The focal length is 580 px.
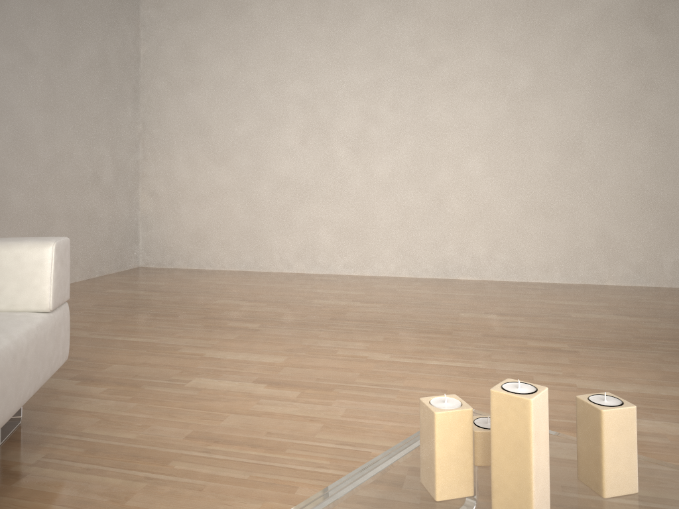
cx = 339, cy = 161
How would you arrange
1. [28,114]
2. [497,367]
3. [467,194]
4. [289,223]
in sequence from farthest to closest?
[289,223], [467,194], [28,114], [497,367]

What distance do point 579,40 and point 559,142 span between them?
0.75 m

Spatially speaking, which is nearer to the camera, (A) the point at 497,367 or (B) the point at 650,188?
(A) the point at 497,367

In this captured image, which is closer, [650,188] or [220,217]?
[650,188]

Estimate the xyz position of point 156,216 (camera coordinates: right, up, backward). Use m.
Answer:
(-1.61, -0.48, -5.11)

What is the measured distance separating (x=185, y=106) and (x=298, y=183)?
4.09 ft

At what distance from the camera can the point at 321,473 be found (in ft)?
4.88

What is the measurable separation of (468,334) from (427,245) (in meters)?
1.67

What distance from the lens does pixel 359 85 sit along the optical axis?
15.3 feet

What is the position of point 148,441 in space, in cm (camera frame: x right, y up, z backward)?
(-55, -81, -168)

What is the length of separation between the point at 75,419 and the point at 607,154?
12.2 ft

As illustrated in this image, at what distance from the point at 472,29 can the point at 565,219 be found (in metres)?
1.58

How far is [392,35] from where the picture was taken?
461cm

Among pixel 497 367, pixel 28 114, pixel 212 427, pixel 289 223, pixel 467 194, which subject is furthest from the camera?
pixel 289 223

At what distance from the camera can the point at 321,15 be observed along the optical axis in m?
4.77

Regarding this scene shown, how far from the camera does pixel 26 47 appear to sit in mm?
3939

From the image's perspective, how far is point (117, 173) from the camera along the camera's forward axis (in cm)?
487

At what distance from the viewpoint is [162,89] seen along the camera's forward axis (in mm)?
5142

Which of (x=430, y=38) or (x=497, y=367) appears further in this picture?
(x=430, y=38)

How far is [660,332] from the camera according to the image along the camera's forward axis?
2844 mm

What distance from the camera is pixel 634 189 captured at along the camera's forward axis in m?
4.11

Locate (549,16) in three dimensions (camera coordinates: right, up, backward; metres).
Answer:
(1.55, 1.08, -4.30)

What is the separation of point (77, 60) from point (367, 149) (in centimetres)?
232
